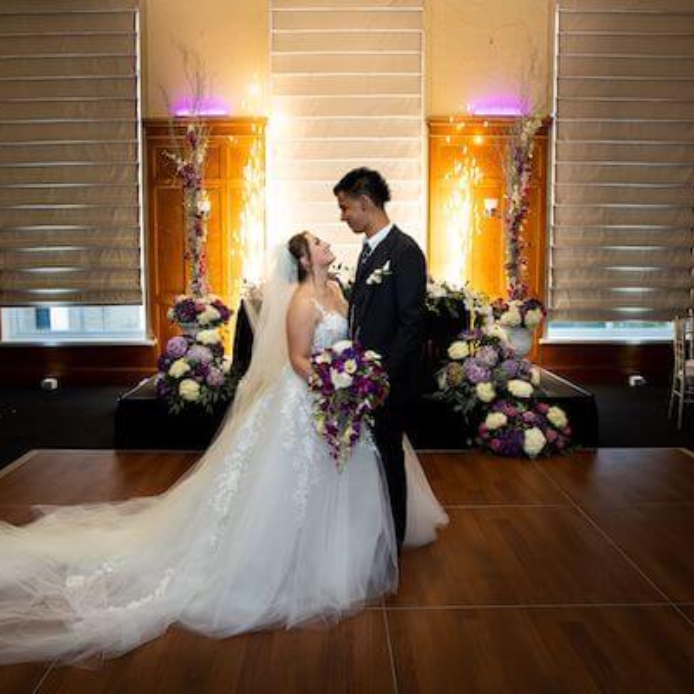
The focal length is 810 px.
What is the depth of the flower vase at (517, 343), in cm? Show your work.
Edges: (506, 339), (535, 339)
True size ≈ 23.5 cm
Size in the image = 535 − 506 = 29 px
Depth = focal length × true size ÷ size in the image = 810 × 23.5 ÷ 29 = 656.4 cm
